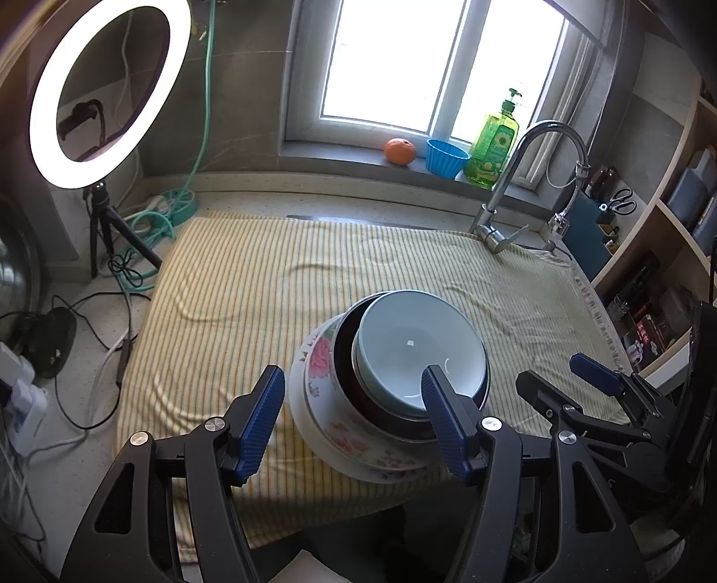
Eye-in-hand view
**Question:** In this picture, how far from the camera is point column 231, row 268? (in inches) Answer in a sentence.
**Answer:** The estimated depth of point column 231, row 268 from the camera is 14.7 inches.

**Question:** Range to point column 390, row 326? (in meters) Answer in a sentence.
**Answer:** The camera sees point column 390, row 326 at a depth of 0.225 meters.

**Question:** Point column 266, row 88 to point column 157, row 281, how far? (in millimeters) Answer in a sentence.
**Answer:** distance from point column 266, row 88 to point column 157, row 281 is roughly 406 millimeters

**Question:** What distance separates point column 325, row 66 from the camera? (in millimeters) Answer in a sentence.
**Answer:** Point column 325, row 66 appears at a camera distance of 464 millimeters.

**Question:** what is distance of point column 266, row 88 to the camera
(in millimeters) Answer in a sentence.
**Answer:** The z-distance from the camera to point column 266, row 88 is 401 millimeters.

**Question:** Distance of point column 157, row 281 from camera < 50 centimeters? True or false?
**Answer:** True

